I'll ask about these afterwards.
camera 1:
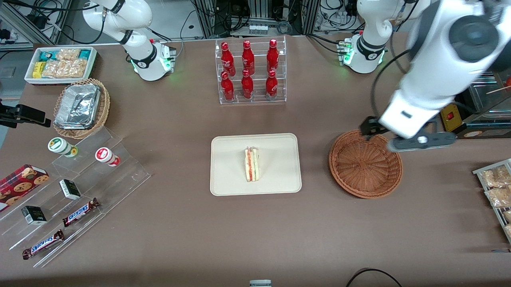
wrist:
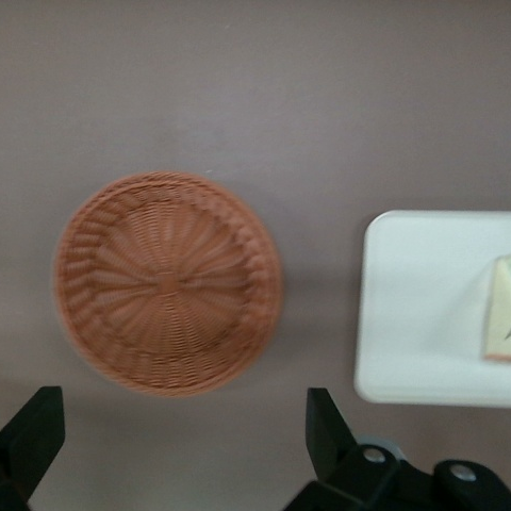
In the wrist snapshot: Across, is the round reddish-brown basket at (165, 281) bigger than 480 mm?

no

